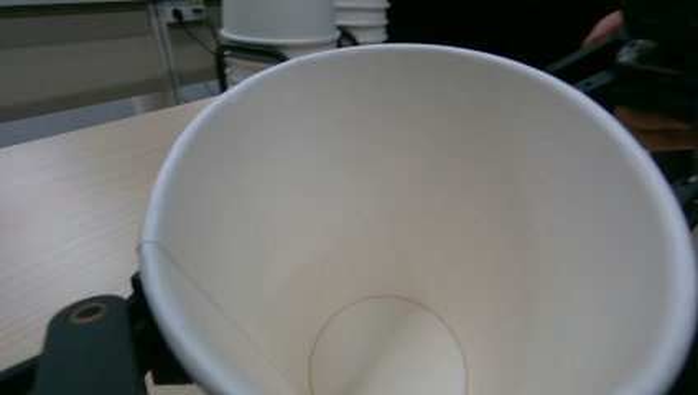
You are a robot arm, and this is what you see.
distance from the cup at pixel x=412, y=229 to the surface at x=122, y=275 ... 8.1 in
z offset the cup at pixel x=412, y=229 from the surface at x=335, y=111 ... 1.3 in
camera-to-surface at x=116, y=163 distance ... 14.5 in
closest between the surface at x=382, y=35 and the surface at x=122, y=275 ... the surface at x=122, y=275
the surface at x=246, y=58 vs the surface at x=341, y=229 farther ... the surface at x=246, y=58
the surface at x=267, y=28 distance from viewpoint ... 9.2 in
